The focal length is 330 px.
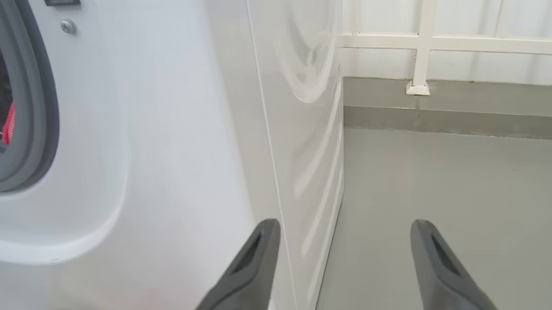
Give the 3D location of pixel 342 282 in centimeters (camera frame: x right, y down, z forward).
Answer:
(11.7, 22.7, 56.0)

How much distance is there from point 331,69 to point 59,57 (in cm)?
35.7

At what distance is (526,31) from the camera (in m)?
0.98

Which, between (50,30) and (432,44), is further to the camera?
(432,44)

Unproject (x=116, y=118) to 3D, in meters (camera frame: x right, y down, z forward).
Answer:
(-0.110, -0.024, 0.258)

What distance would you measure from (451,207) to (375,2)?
0.72 m

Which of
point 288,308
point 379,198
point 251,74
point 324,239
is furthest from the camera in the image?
point 379,198

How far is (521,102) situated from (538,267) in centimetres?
63.6

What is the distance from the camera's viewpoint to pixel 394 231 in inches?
25.55

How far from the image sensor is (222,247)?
0.906 feet

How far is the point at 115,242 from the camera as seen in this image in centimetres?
31.4

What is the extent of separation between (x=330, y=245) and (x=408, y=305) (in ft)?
0.60

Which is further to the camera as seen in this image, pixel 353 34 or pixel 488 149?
pixel 353 34

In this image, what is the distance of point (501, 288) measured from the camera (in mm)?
496

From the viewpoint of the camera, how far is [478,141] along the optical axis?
0.92m

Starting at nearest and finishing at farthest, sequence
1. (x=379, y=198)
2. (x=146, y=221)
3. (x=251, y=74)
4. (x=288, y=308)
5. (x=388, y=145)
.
1. (x=251, y=74)
2. (x=146, y=221)
3. (x=288, y=308)
4. (x=379, y=198)
5. (x=388, y=145)

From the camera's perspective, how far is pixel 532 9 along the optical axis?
3.113 feet

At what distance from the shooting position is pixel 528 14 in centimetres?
95.9

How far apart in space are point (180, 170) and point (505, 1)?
1101 millimetres

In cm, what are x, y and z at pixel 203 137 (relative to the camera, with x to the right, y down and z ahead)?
(-4.5, -1.0, 22.1)

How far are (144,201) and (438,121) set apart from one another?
932mm

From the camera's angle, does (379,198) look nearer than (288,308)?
No

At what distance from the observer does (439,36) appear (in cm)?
100.6
